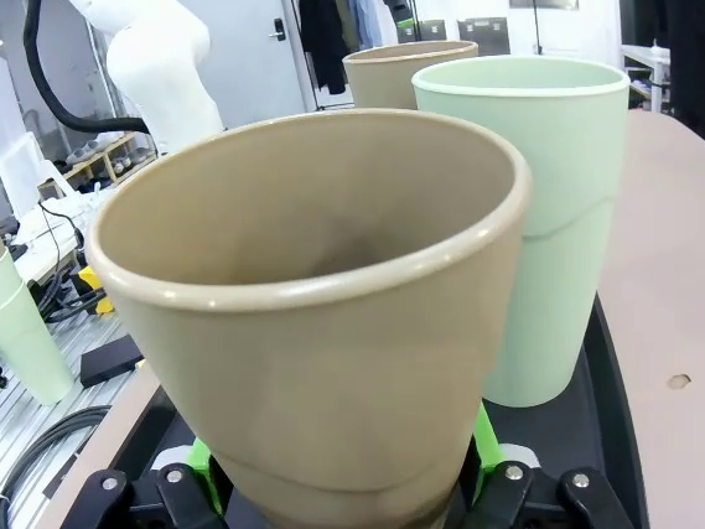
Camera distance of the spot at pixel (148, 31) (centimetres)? 48.7 cm.
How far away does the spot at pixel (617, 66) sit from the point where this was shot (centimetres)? 315.9 cm.
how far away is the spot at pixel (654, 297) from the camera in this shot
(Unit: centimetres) 26.3 cm.
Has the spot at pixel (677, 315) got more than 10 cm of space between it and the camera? Yes.
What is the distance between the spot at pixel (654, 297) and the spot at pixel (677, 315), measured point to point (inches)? 0.9 in.
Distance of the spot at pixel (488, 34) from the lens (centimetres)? 328.4 cm.
